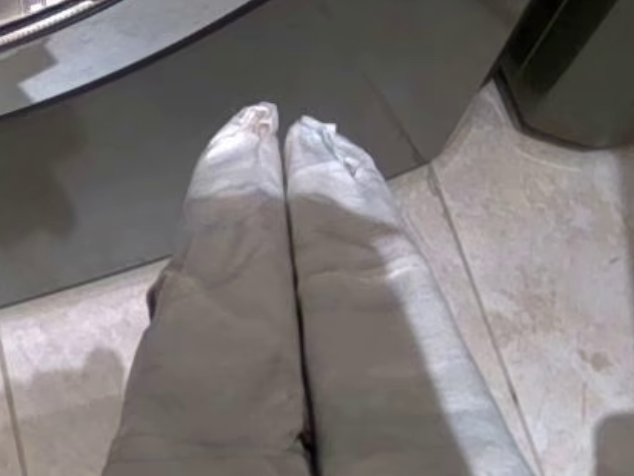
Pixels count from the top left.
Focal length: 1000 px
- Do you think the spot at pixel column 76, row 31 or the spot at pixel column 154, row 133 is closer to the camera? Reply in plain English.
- In the comparison between the spot at pixel column 76, row 31 and the spot at pixel column 154, row 133, the closer to the camera is the spot at pixel column 76, row 31.
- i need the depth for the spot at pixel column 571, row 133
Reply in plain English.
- Relative to the camera, the spot at pixel column 571, row 133 sits at a depth of 74.6 centimetres.
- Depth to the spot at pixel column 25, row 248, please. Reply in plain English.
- The image puts the spot at pixel column 25, row 248 at a depth of 57.7 centimetres.
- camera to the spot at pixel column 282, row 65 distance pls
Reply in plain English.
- The range from the camera to the spot at pixel column 282, row 65 is 48.2 centimetres.
